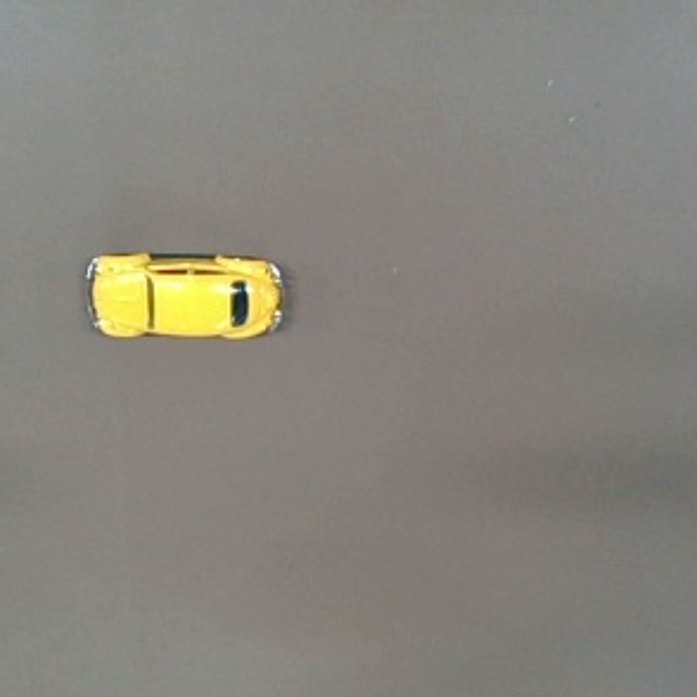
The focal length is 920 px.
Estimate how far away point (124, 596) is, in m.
0.597
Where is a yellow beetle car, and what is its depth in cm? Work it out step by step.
Pixel: (178, 297)
Opposite edges: (88, 296), (283, 296)
Span in the image = 283 - 88 = 195 px
Physical span ≈ 10.9 cm
Distance = focal length × physical span / span in the image = 920 × 10.9 / 195 = 51.4 cm
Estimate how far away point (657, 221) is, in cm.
52.0
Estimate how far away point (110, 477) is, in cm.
57.3
